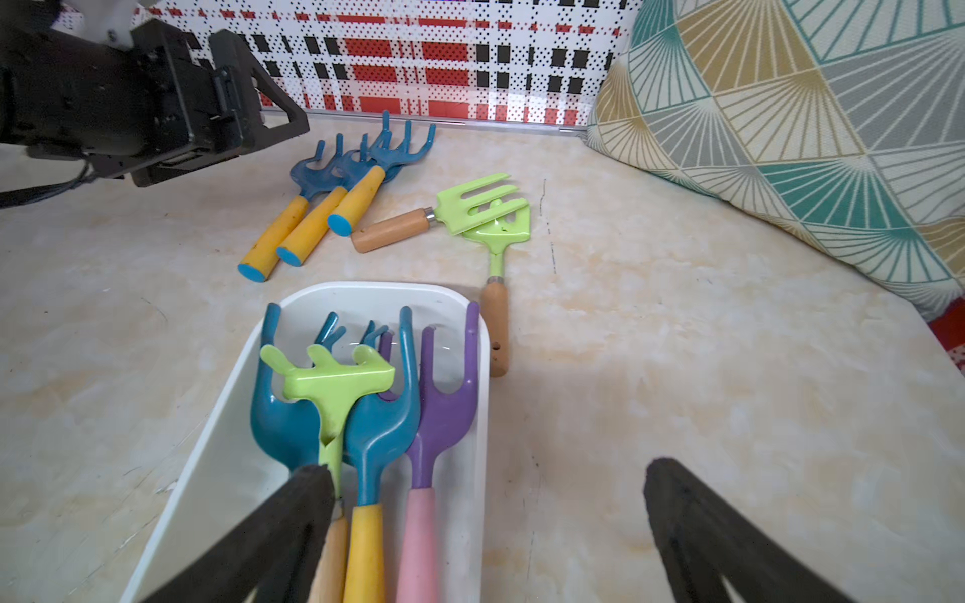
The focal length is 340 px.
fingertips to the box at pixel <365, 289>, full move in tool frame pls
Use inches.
left: 3.7; down: 0.9; forward: 6.7
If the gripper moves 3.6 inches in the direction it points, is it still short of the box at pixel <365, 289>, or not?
yes
